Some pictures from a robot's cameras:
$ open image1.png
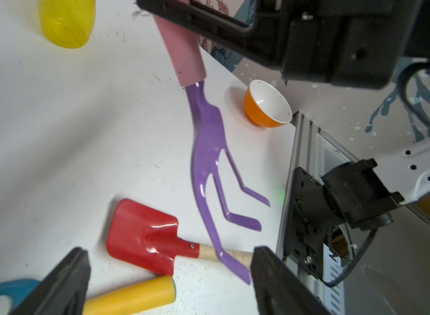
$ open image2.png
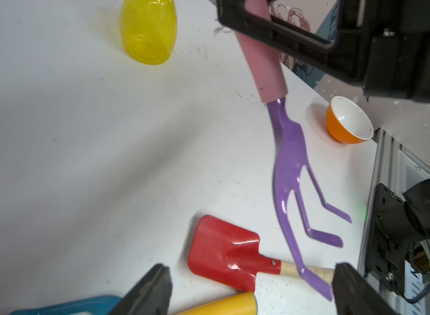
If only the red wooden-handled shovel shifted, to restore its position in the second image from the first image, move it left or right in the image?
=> right
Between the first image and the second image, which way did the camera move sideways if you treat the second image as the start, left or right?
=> right
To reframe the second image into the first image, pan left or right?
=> right
